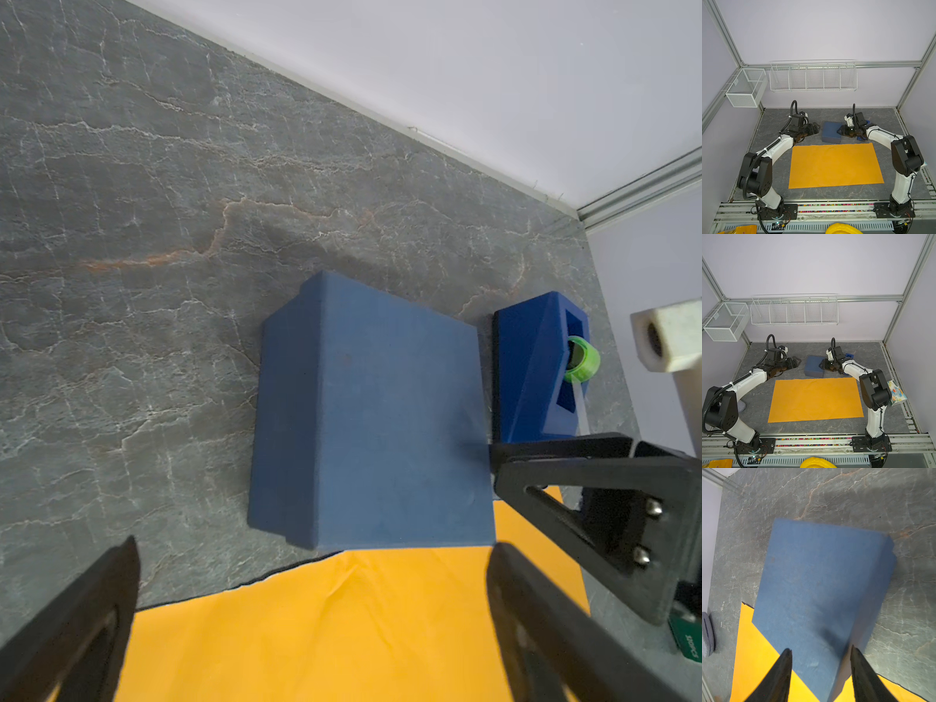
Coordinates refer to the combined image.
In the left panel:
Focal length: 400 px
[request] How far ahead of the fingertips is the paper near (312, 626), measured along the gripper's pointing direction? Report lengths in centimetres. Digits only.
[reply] 8.2
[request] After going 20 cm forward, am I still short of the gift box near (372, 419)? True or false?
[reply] False.
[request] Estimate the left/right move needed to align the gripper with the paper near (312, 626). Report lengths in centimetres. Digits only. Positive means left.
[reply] -0.7
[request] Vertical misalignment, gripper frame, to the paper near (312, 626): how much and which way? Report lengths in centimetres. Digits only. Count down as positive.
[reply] 16.3
